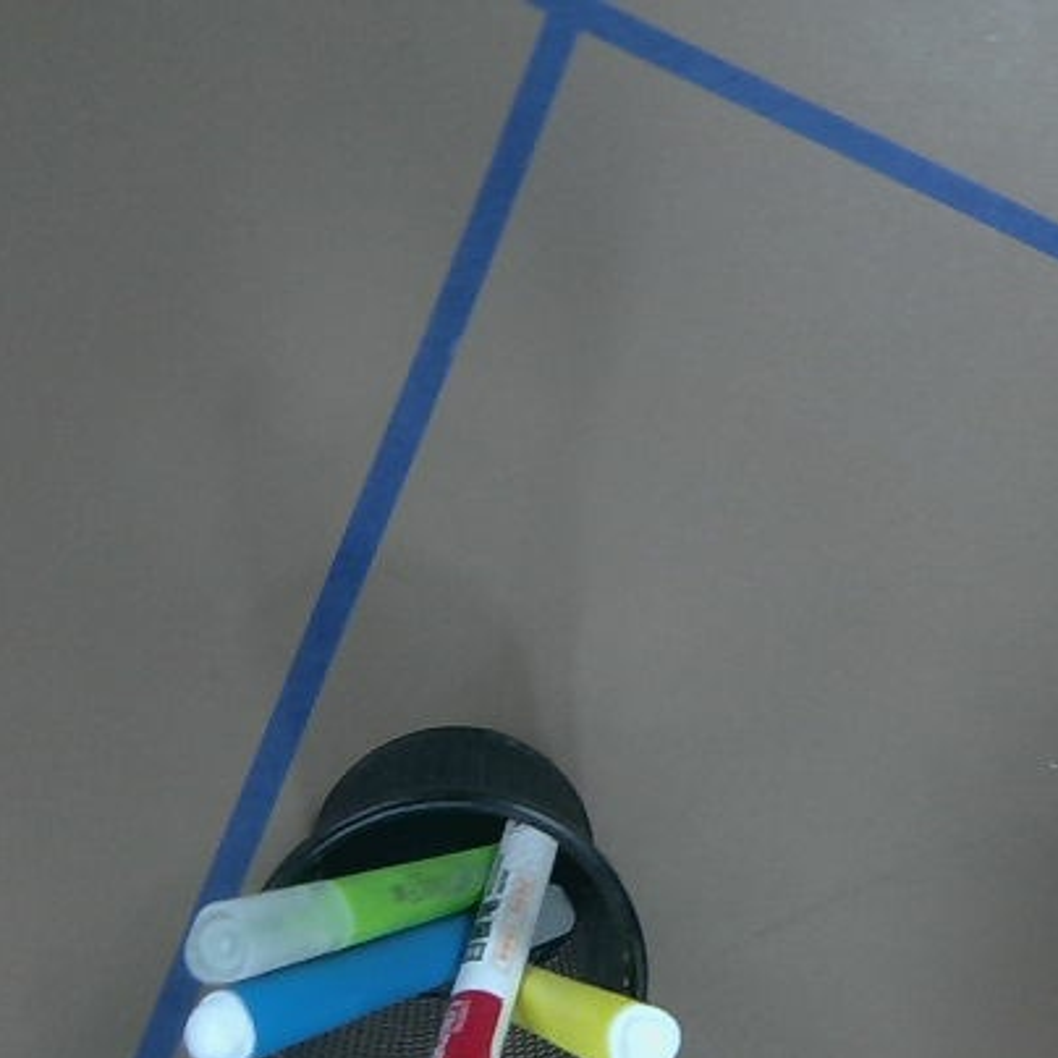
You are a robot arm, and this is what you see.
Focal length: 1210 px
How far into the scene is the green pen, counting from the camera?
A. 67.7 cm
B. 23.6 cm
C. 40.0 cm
B
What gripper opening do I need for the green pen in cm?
1.4 cm
